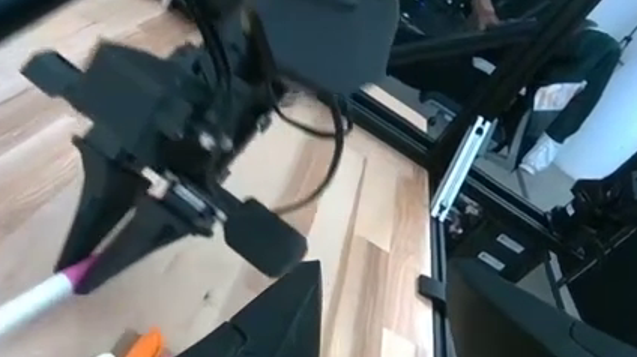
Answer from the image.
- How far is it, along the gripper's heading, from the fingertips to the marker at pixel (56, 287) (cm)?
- 13.5 cm
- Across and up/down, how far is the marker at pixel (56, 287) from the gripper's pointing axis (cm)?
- left 16.8 cm, down 8.0 cm
